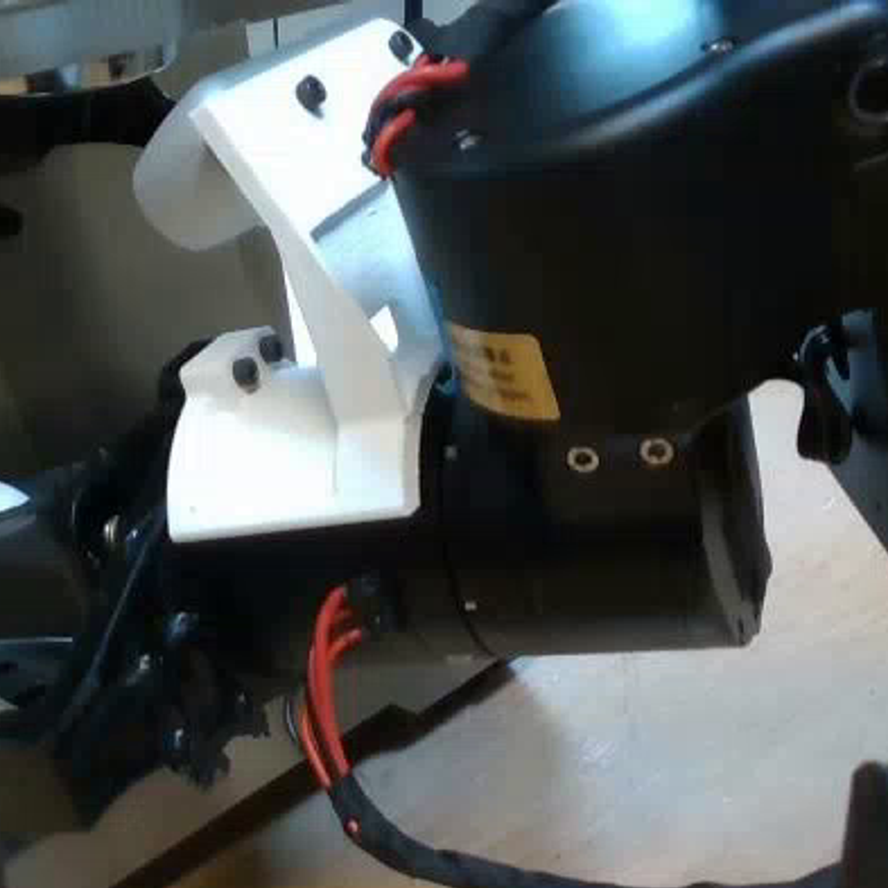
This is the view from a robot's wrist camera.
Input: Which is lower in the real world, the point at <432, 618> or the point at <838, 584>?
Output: the point at <838, 584>
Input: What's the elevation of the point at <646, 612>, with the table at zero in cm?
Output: 16.3 centimeters
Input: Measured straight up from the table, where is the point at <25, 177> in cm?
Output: 16.5 centimeters
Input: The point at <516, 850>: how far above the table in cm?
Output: 0.0 centimeters
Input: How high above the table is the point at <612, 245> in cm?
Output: 23.2 centimeters
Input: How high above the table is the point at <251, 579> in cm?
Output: 15.3 centimeters
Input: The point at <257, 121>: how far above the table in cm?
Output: 23.2 centimeters
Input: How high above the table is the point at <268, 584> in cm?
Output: 15.3 centimeters
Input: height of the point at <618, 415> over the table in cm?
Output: 20.4 centimeters
